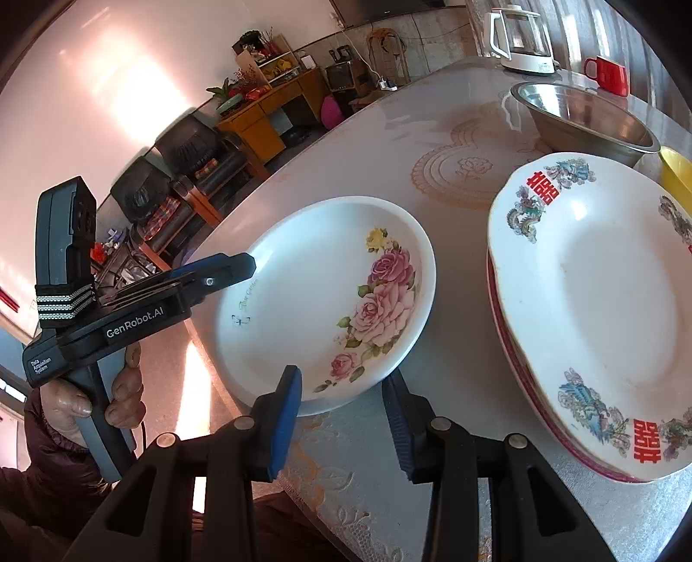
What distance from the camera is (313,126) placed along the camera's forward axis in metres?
2.460

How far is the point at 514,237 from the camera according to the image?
10.4cm

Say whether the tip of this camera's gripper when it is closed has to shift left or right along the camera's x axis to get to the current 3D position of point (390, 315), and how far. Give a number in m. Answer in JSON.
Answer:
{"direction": "right", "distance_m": 0.027}

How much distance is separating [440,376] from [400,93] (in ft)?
1.608

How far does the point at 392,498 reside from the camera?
101 millimetres

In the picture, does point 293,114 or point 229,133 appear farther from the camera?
point 293,114

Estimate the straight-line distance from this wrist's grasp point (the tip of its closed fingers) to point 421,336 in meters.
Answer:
0.048

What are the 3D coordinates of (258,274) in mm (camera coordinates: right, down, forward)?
(-62, -21, 198)

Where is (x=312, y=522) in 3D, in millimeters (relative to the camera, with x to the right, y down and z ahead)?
(-14, 119, 107)

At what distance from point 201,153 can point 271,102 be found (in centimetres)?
83.6

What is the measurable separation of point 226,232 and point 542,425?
34.8 centimetres

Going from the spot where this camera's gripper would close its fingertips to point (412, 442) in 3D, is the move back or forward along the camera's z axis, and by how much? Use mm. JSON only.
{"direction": "back", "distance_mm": 62}

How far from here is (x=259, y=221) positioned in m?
0.277

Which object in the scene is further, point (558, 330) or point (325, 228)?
point (325, 228)

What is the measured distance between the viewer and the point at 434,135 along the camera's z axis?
242mm

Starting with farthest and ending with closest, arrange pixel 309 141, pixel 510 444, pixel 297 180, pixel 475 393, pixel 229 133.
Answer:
pixel 309 141 > pixel 229 133 > pixel 297 180 > pixel 475 393 > pixel 510 444

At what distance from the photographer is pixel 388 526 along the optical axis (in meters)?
0.093

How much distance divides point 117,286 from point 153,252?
558 millimetres

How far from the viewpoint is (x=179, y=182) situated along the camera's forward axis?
186.5cm

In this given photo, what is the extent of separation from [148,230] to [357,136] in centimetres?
235.2

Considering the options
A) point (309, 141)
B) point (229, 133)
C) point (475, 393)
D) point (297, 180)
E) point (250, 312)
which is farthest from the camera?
point (309, 141)

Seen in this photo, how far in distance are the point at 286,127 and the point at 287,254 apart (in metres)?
3.084

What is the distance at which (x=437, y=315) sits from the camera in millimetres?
141

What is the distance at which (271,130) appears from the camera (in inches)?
84.69

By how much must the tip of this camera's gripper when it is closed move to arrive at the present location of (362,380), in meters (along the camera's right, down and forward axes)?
(0.009, -0.003, -0.020)

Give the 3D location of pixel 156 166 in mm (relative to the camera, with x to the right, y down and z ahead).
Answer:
(-1814, -1354, 1925)

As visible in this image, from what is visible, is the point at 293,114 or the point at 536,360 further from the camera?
the point at 293,114
